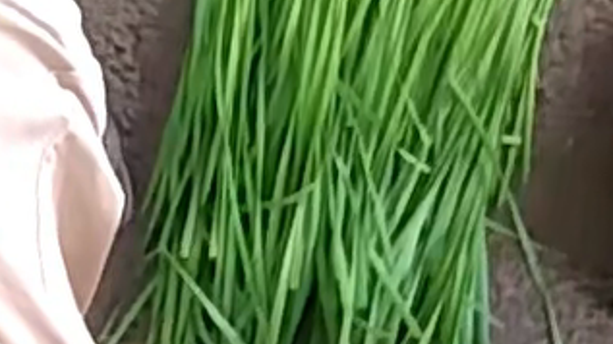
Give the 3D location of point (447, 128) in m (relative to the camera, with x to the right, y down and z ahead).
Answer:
(0.085, -0.026, 0.729)

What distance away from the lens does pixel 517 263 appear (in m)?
0.763

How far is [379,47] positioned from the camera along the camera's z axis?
0.715m

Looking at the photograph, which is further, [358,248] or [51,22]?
[358,248]

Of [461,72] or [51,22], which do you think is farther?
[461,72]

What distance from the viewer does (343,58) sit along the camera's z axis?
2.338 ft

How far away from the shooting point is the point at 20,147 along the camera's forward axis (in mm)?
373

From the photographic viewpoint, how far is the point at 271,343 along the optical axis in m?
0.740

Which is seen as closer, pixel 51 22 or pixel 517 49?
pixel 51 22

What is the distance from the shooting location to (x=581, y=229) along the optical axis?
0.761 m

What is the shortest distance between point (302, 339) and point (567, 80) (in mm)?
231

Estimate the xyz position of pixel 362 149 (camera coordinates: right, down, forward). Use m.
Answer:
(0.034, -0.013, 0.721)

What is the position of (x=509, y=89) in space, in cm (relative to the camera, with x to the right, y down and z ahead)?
(12.6, -5.1, 74.6)

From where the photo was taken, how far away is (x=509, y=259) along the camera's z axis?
0.762 m

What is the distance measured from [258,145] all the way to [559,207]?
0.645ft

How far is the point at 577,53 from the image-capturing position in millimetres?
754

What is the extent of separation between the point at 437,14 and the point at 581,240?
0.172m

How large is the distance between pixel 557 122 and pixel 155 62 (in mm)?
259

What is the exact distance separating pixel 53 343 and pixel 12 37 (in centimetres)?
13.6

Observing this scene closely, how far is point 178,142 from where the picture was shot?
756 mm

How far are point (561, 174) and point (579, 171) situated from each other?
0.036ft
